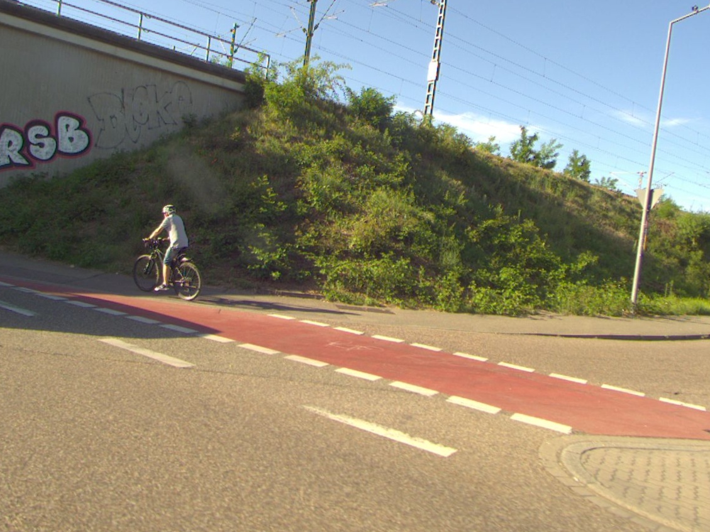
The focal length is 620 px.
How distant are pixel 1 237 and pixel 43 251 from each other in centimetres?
166

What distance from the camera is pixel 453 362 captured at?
28.3ft

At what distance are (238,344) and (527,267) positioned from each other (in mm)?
14590

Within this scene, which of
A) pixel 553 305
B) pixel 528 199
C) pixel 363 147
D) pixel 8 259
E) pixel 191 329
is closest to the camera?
pixel 191 329

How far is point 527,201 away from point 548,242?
376 centimetres

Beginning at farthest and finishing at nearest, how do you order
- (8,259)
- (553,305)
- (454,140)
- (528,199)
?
(528,199) → (454,140) → (553,305) → (8,259)

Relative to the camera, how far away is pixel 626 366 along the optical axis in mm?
10275

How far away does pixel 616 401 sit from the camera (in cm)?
762

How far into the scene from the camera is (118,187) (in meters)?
16.9

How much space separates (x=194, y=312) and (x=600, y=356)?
7000 millimetres

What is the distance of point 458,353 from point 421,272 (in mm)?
5983

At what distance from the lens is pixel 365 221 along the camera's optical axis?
53.9 ft

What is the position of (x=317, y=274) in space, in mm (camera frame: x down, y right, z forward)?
(181, -926, 14980)

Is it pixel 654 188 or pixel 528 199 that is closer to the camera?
pixel 654 188

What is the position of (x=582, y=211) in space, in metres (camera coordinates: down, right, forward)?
(-2.62, 11.42, 31.58)

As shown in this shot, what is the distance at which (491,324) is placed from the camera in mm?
12995

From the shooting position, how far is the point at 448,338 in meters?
10.5

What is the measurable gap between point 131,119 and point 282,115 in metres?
5.17

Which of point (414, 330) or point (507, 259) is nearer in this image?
point (414, 330)

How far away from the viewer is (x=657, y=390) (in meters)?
8.62

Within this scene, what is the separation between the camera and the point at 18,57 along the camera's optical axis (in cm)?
1846

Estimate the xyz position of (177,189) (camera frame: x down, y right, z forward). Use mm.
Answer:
(-1989, -4782, 16480)

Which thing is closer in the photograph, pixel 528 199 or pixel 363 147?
pixel 363 147
